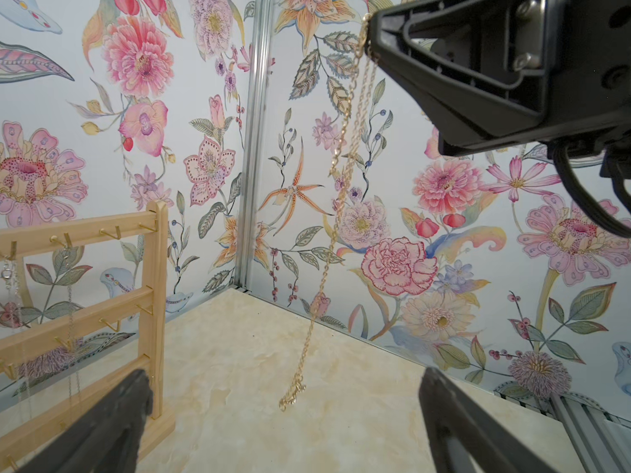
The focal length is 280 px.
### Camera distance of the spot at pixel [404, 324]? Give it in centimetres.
69 cm

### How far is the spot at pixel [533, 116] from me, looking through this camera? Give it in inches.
5 in

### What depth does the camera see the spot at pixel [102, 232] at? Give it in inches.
10 in

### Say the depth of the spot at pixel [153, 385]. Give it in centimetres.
35 cm

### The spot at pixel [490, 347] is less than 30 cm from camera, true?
no

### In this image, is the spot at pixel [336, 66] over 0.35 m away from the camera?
yes

